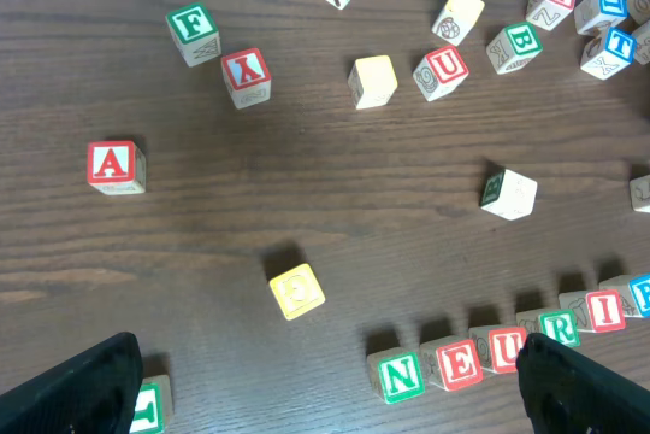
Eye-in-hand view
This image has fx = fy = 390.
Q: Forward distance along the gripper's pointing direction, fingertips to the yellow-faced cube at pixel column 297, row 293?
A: 5.8 inches.
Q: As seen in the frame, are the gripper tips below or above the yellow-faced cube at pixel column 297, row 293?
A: Below.
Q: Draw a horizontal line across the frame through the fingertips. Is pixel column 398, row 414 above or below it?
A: Below.
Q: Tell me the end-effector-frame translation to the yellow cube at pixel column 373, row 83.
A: 1.5 inches to the right / 1.2 inches up / 10.1 inches forward.
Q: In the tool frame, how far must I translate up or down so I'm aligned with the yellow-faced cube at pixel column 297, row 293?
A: 3.7 inches down.
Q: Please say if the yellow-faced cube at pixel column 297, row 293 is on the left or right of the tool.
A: Left.
